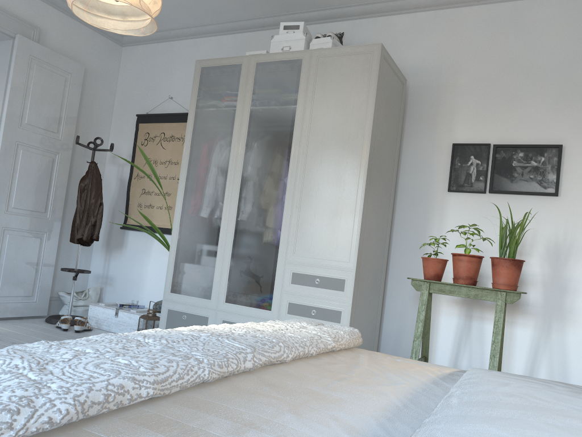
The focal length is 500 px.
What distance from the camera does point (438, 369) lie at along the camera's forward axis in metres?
1.42

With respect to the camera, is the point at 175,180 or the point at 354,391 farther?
the point at 175,180

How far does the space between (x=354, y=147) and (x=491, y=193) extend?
3.43ft

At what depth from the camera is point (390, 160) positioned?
11.3 feet

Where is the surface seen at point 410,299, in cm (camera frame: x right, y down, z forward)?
(84, 50, 357)

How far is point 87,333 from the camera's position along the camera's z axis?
161 inches

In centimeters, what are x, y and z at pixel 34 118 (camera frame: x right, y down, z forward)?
(-219, -93, 430)

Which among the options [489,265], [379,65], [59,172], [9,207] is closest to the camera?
[379,65]

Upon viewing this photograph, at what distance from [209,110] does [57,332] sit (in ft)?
11.5

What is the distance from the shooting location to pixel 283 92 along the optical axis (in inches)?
253

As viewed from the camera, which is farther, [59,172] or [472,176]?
[59,172]

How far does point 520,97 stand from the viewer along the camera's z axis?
11.1 feet

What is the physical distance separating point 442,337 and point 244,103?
211 centimetres

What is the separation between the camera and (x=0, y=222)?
4.11 metres

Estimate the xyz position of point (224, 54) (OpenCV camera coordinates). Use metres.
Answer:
(-0.61, -1.57, 4.58)

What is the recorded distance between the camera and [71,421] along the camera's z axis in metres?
0.62

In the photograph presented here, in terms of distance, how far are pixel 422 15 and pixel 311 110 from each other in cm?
129

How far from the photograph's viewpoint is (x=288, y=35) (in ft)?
11.7

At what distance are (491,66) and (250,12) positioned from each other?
2020mm

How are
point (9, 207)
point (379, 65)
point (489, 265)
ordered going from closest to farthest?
1. point (379, 65)
2. point (489, 265)
3. point (9, 207)

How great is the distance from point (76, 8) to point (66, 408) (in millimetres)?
1725

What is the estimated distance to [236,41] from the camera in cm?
453

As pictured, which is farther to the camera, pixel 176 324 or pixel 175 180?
pixel 175 180
